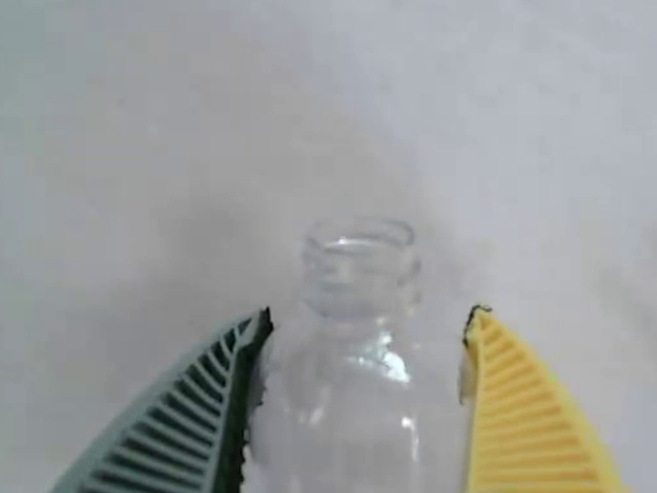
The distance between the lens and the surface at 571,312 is 0.146 metres.
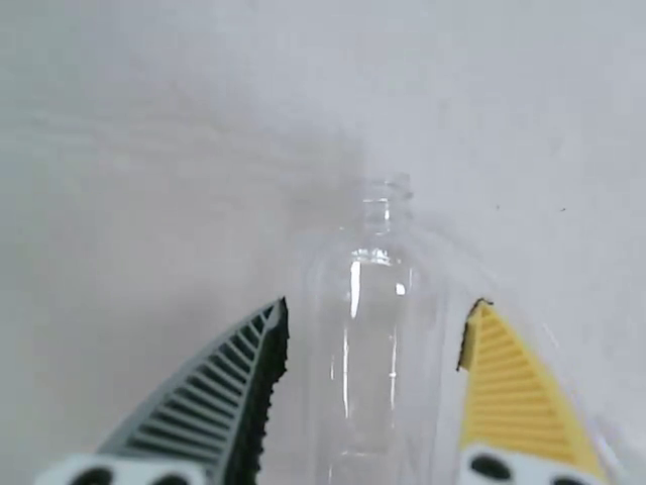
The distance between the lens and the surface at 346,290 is 0.154 metres.
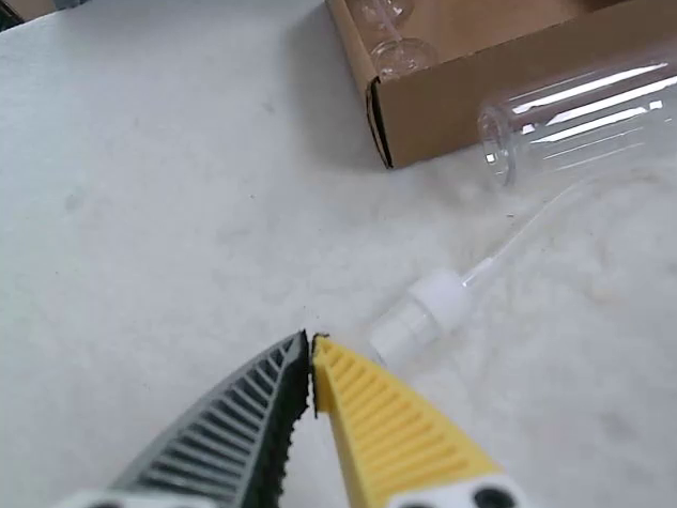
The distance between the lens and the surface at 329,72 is 0.331 metres.
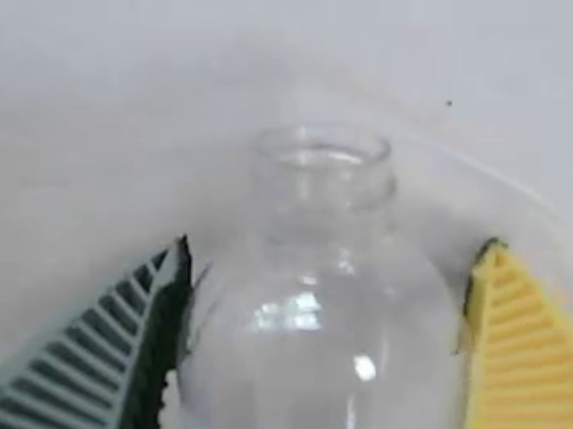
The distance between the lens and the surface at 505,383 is 0.102 metres.
